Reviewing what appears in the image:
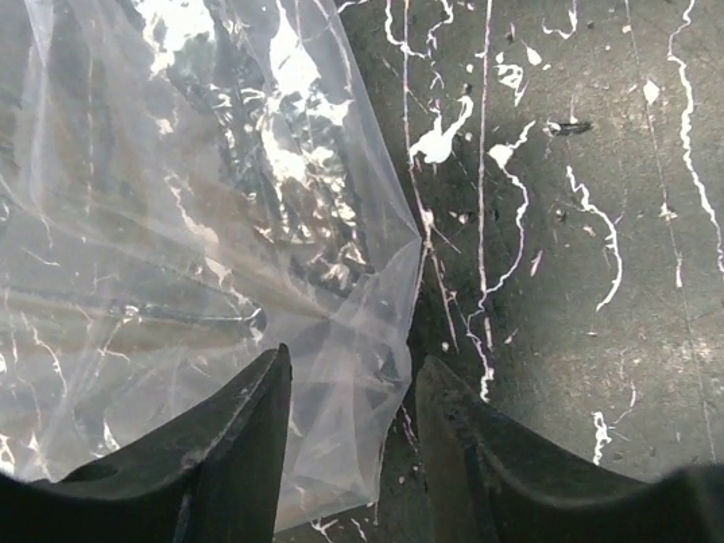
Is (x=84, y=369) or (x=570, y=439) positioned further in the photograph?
(x=84, y=369)

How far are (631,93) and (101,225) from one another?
0.537 feet

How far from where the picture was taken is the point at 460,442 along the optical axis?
0.302ft

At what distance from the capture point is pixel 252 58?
0.564 ft

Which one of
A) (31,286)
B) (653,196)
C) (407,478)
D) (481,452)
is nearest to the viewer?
(481,452)

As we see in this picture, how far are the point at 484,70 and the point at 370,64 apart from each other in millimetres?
31

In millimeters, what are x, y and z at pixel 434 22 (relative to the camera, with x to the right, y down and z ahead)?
(20, -67, 158)

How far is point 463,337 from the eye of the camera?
170 millimetres

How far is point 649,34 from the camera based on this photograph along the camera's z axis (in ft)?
0.48

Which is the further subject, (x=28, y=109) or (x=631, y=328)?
(x=28, y=109)

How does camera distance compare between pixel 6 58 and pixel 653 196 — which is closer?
pixel 653 196

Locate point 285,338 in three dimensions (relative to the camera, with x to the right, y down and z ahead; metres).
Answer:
(-0.024, 0.021, 0.184)

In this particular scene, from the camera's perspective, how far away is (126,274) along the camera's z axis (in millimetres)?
194

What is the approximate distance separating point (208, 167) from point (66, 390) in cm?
9.9

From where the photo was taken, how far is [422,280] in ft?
0.56

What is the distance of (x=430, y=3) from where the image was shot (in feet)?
0.52

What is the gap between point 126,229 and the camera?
0.19 m

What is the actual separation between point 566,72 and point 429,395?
0.09m

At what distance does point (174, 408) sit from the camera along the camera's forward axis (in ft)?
0.65

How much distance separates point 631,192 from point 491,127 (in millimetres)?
40

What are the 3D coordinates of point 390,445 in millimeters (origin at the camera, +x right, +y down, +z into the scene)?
(9, 55, 182)

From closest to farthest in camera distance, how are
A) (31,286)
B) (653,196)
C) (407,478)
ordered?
1. (653,196)
2. (407,478)
3. (31,286)

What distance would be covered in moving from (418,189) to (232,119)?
6.0 centimetres
